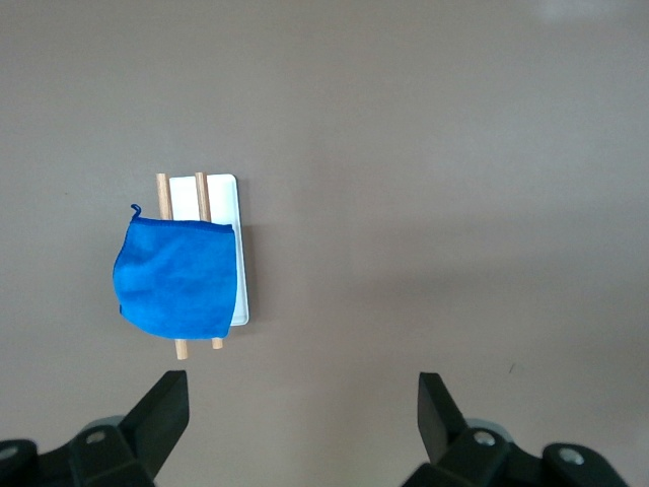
Judging from the image, how far is point 191,222 from point 56,329 (centimeters)?

34.0 cm

Is point 629,385 set back farther from the camera than point 361,57?

Yes

distance from camera to point 56,329 (centimeters)?

62.5 cm

